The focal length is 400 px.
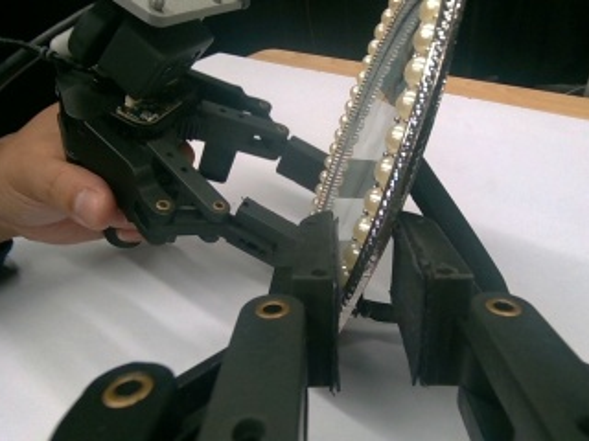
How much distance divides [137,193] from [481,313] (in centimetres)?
15.8

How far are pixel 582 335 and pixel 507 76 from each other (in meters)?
1.589

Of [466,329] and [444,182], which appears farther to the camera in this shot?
[444,182]

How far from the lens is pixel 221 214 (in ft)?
0.605

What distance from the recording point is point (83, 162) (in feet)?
0.625

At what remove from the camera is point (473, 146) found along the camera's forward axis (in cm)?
33.0

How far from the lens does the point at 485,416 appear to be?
0.209ft

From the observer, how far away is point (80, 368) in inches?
8.51

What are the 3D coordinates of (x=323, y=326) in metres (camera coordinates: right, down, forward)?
(0.005, 0.020, 0.075)

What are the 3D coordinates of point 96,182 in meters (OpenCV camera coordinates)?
(-0.089, -0.017, 0.190)

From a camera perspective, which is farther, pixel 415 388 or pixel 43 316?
pixel 43 316

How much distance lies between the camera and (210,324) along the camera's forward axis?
226mm

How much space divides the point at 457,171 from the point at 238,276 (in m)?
0.185

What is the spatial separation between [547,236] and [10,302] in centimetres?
33.6

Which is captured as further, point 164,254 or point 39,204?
point 164,254

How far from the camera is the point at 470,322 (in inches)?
2.66

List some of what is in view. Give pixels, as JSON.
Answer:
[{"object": "black stand strut", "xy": [442, 208]}]

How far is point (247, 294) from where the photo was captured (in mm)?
239
